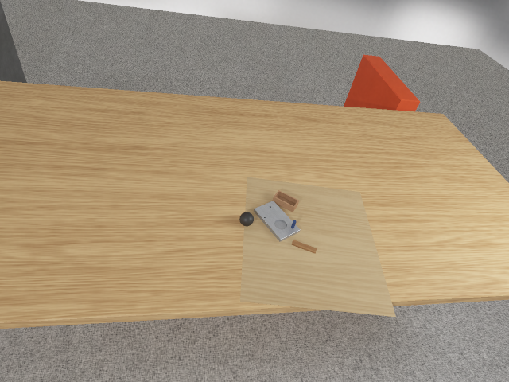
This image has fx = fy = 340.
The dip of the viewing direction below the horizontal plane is 43 deg.
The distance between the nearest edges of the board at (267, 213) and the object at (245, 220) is 2.9 centimetres.
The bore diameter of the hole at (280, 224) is 3.6 centimetres.
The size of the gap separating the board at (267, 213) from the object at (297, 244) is 1.4 centimetres.
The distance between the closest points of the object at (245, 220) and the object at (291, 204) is 10.6 centimetres.
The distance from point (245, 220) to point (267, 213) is 8.7 centimetres.
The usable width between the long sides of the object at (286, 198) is 2.9 centimetres.
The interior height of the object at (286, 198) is 1.8 centimetres.
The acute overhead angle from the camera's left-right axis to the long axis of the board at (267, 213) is 55 deg.
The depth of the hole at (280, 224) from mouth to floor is 0.7 centimetres.
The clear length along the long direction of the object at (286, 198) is 6.4 centimetres.
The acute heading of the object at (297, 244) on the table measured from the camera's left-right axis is 20 deg.
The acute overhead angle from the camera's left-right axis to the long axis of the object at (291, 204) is 29 deg.
